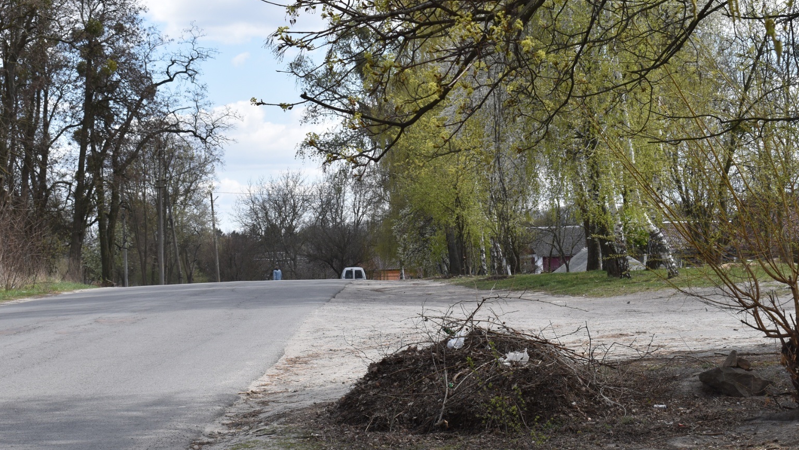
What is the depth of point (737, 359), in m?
6.578
